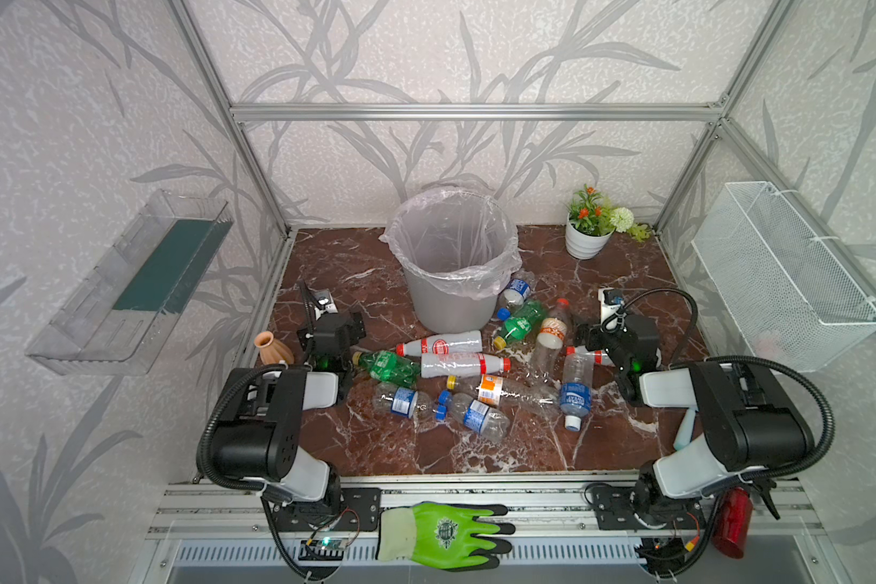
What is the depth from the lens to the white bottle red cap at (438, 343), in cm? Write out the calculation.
Actual size ≈ 20.6 cm
Opposite edges: (395, 346), (482, 340)
Size in the image = √((482 − 395)² + (346 − 340)²) = 87 px
Focal length ≈ 400 px
Depth = focal length × actual size / size in the image = 400 × 20.6 / 87 = 94.7 cm
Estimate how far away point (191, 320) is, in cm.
85.7
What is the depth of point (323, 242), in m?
1.197
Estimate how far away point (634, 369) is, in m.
0.748
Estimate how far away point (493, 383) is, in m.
0.851
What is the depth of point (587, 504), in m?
0.755
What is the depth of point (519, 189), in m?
1.173
